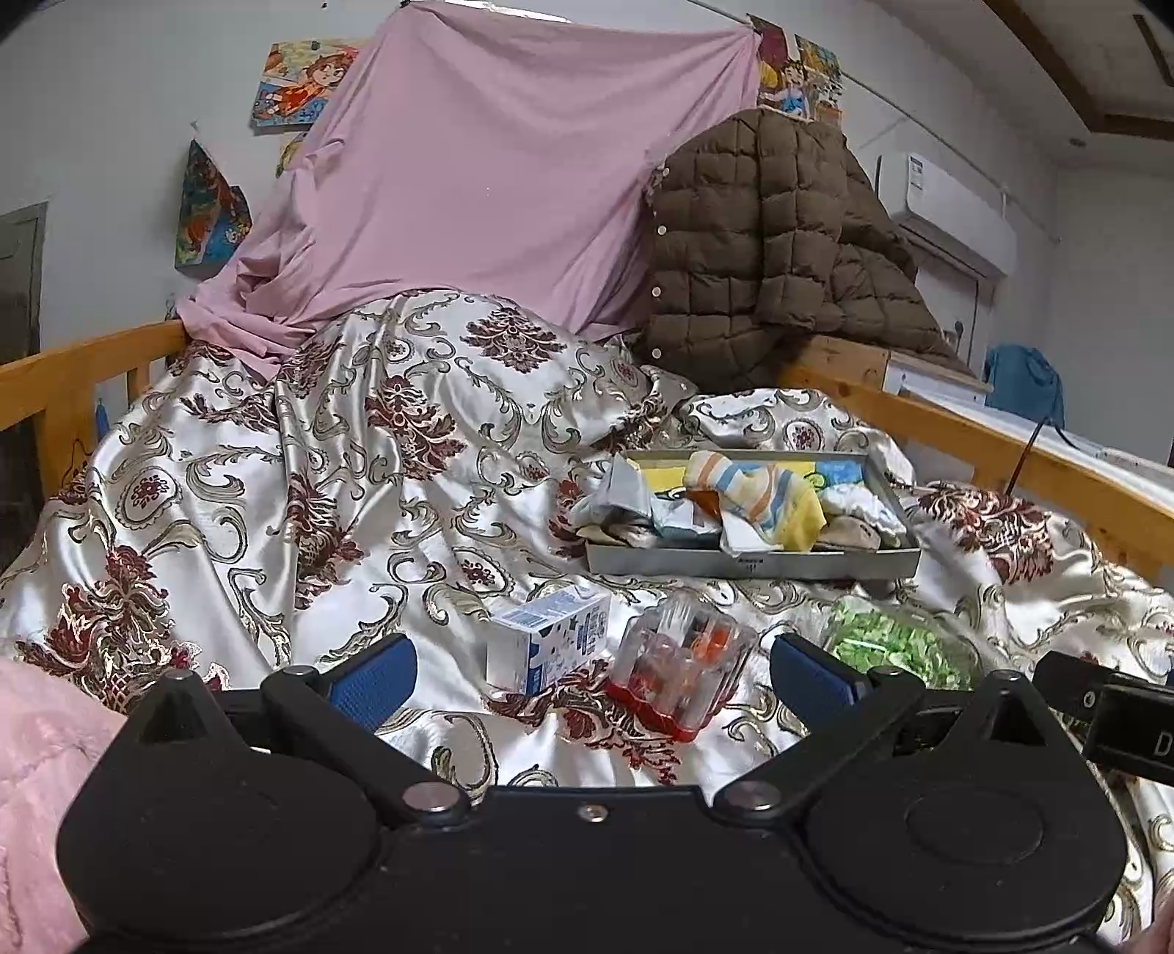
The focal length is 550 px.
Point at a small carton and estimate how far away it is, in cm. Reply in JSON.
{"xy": [548, 637], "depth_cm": 37.5}
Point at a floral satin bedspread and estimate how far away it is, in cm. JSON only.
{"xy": [246, 528], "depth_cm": 37.2}
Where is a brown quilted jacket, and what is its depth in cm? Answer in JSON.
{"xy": [776, 246], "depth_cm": 92.5}
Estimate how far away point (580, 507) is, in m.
0.594
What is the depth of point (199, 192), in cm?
124.2
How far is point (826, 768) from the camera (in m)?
0.065
